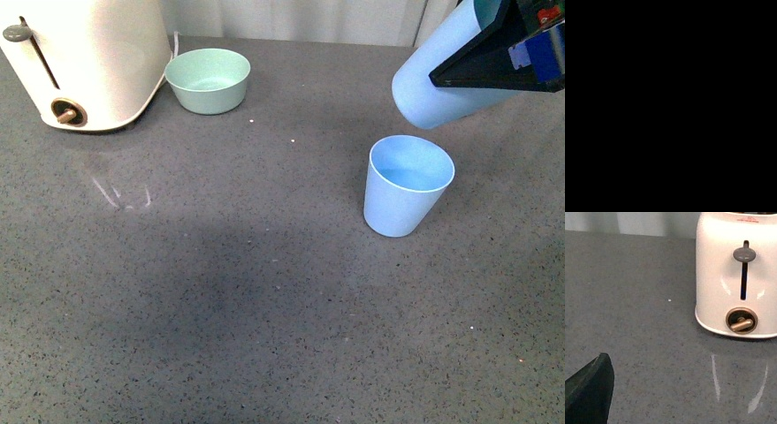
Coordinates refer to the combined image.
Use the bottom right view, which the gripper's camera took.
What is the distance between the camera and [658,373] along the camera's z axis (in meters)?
0.44

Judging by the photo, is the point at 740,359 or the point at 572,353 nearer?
the point at 740,359

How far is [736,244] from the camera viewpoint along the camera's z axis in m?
0.39

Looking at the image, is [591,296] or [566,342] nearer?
[566,342]

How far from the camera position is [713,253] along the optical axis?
0.41 m

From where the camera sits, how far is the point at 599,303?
57.7cm

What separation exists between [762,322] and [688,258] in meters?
0.29

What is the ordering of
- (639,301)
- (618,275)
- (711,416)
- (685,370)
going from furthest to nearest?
(618,275) > (639,301) > (685,370) > (711,416)

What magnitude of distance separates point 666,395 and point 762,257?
0.18 meters

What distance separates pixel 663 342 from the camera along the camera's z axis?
1.595ft

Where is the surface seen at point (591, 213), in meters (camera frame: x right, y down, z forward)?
(-0.167, -0.223, 0.792)

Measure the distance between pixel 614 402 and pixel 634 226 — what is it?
460mm

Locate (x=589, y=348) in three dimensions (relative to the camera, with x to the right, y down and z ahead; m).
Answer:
(-0.102, 0.038, 0.489)

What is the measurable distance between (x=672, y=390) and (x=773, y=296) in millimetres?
159

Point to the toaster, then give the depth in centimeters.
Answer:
[750,273], 40.5 centimeters

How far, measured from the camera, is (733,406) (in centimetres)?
39.0

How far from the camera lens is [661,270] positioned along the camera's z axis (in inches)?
25.97

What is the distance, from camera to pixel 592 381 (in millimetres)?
91
